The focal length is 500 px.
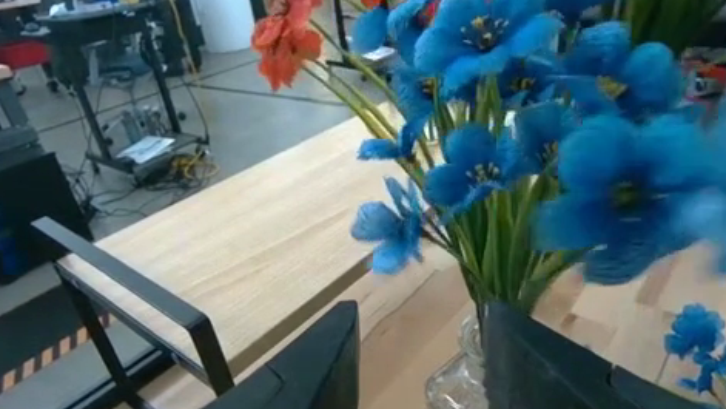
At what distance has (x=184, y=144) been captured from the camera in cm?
330.4

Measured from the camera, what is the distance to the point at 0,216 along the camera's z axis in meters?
2.267

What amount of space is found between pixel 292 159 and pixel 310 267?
19.0 centimetres

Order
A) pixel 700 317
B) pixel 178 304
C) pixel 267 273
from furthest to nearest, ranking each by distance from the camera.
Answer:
pixel 700 317, pixel 267 273, pixel 178 304

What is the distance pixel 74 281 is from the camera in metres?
0.340

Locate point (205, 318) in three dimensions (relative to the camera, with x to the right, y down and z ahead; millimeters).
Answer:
(-73, 53, 230)

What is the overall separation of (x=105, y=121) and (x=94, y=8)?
2.983ft

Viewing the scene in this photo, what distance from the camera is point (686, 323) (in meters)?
0.387

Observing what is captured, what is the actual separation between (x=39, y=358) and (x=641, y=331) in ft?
6.635

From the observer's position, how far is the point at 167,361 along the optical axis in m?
0.457

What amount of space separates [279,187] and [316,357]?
36.0 centimetres

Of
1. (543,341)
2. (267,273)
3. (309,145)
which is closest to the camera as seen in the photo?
(543,341)

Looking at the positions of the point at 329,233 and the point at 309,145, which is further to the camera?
the point at 309,145

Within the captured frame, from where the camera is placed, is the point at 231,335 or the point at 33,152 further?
the point at 33,152

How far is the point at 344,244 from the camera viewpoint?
33.5 cm

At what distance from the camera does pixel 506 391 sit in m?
0.088

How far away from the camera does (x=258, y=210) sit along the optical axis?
394mm

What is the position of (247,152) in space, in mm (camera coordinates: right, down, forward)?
(-765, -343, 3368)

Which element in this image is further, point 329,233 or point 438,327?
point 438,327

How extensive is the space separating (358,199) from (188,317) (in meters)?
0.185

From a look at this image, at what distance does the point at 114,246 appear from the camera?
1.225 ft

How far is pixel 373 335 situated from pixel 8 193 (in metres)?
2.425

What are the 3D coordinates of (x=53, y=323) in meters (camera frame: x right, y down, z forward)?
(-1.228, 0.472, 1.974)
